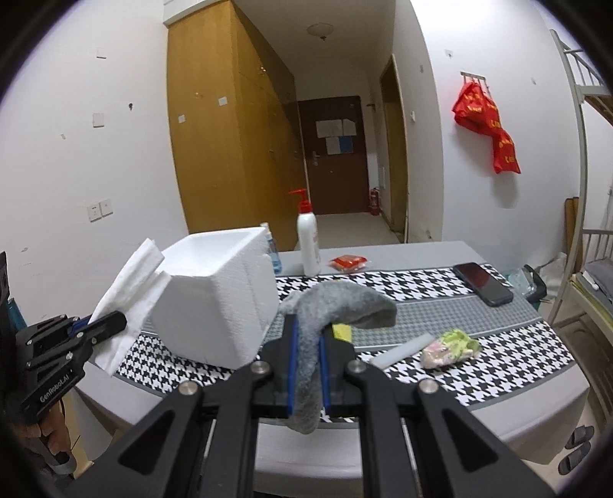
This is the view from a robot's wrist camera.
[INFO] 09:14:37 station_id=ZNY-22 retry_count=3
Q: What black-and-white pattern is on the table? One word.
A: Houndstooth
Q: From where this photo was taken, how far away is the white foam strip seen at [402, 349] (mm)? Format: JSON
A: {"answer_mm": 300}
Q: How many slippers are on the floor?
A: There are two slippers on the floor.
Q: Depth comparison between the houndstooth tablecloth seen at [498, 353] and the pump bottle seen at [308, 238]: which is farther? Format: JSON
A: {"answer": "pump bottle"}
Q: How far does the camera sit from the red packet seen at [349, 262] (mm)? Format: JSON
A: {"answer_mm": 546}
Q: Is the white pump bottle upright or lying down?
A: The white pump bottle is upright.
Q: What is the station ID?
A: The station ID is ZNY-22.
